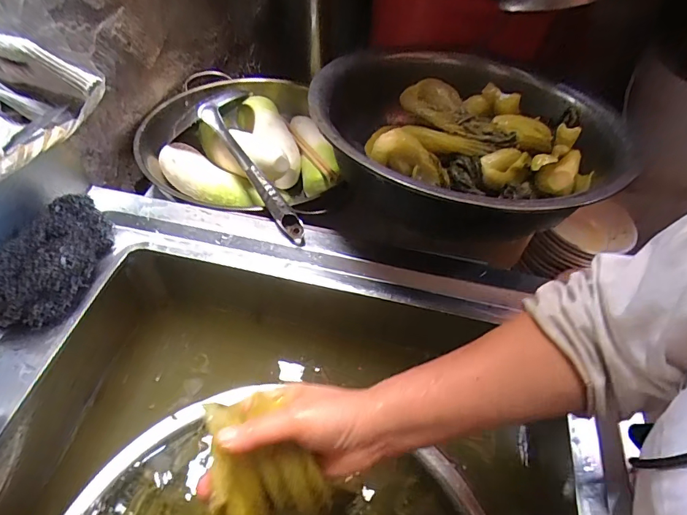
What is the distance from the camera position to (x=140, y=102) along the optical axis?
0.706 meters

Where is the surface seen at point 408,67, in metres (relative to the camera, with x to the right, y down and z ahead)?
(0.098, -0.286, 0.654)

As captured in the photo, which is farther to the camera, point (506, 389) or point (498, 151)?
point (498, 151)

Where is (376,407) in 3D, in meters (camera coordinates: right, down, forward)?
(0.023, 0.106, 0.309)

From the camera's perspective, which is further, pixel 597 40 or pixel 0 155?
pixel 597 40

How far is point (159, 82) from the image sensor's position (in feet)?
2.451

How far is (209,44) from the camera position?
90.1 centimetres

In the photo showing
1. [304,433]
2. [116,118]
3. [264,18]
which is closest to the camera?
[304,433]

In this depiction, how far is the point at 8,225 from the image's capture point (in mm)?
451

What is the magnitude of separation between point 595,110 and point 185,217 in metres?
0.547

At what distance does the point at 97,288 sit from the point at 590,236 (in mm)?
804

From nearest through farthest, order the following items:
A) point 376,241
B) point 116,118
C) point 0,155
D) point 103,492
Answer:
point 0,155
point 103,492
point 376,241
point 116,118

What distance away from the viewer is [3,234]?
1.470 ft

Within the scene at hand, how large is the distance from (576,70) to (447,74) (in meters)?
0.280

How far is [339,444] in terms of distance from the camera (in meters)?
0.299

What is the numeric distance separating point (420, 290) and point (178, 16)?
0.652m

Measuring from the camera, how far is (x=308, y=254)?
523 millimetres

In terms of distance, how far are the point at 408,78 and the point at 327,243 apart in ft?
1.062

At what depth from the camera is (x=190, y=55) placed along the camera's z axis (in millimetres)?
823

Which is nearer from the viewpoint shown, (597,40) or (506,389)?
(506,389)

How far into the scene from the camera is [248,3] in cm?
102.3

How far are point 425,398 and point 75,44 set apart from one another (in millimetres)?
606

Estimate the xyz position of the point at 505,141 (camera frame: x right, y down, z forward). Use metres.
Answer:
(0.191, -0.136, 0.514)
